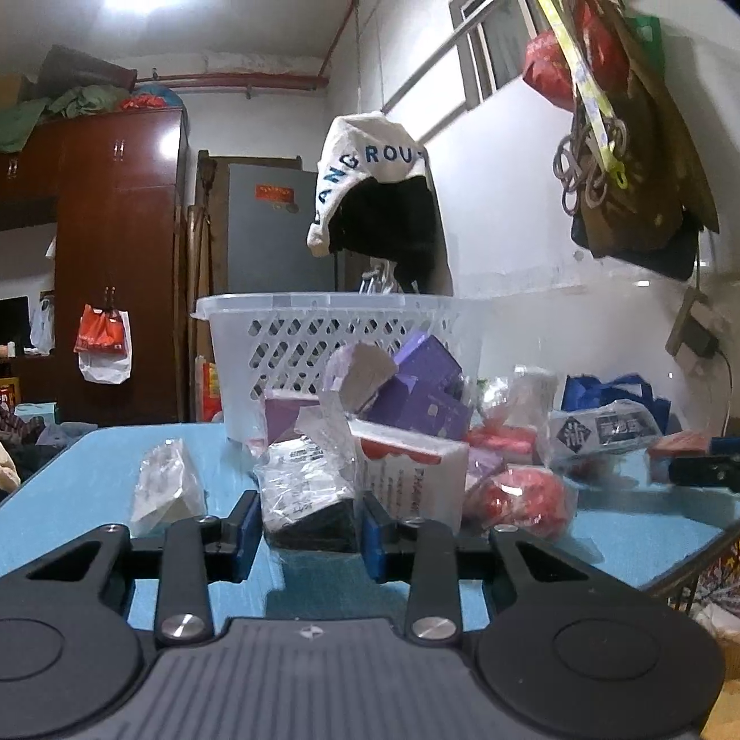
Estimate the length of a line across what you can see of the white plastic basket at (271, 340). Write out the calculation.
Real span ≈ 23.5 cm
Opposite edges: (217, 372), (473, 301)
Span in the image = √((473 − 217)² + (372 − 301)²) = 266 px
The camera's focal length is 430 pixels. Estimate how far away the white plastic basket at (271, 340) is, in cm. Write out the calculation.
Distance from the camera = focal length × real span ÷ span in the image = 430 × 23.5 ÷ 266 = 38.0 cm
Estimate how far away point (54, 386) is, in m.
2.280
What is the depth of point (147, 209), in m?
2.225
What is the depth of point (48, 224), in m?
2.466
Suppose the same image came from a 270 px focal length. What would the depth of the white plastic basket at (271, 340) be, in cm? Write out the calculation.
Distance from the camera = focal length × real span ÷ span in the image = 270 × 23.5 ÷ 266 = 23.9 cm
